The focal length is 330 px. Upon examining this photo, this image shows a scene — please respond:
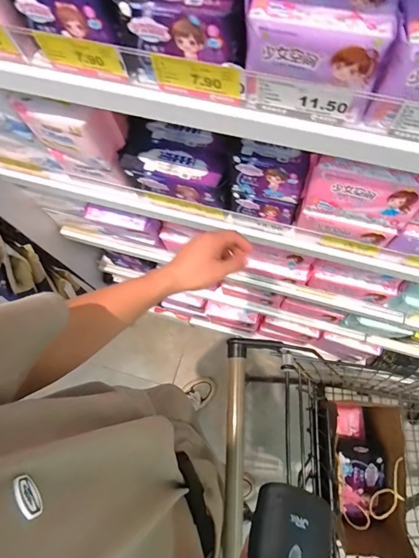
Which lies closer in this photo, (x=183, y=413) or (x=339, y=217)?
(x=339, y=217)

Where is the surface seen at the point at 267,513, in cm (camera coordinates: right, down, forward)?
(4.9, 19.6, 26.6)

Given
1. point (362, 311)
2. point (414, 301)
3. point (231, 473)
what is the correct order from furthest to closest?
point (362, 311) > point (414, 301) > point (231, 473)

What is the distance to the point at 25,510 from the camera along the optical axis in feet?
0.59

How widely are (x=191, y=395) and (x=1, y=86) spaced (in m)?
1.09

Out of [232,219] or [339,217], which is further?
[232,219]

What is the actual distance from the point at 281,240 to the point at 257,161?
0.18 metres

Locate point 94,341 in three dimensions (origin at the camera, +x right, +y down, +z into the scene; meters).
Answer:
(-0.137, 0.076, 0.400)

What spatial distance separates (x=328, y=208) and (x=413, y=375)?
835mm

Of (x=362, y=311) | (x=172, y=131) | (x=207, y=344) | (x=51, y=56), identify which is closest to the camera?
(x=51, y=56)

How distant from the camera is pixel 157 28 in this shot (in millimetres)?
302

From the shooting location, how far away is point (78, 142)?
0.48 metres

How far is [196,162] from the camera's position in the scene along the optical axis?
1.664 ft

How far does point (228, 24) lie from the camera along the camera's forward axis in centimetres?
28.6

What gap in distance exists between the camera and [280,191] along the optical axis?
1.562 ft

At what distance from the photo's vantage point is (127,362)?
1328 millimetres

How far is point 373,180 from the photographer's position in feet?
1.28

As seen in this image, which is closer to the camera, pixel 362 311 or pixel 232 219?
pixel 232 219

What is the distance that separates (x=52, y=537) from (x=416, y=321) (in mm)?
764

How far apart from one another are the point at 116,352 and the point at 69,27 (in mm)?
1150

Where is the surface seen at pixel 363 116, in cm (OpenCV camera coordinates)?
(15.2, -16.0, 31.7)

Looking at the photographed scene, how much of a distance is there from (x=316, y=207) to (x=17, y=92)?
43.1 cm

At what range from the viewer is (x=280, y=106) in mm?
331
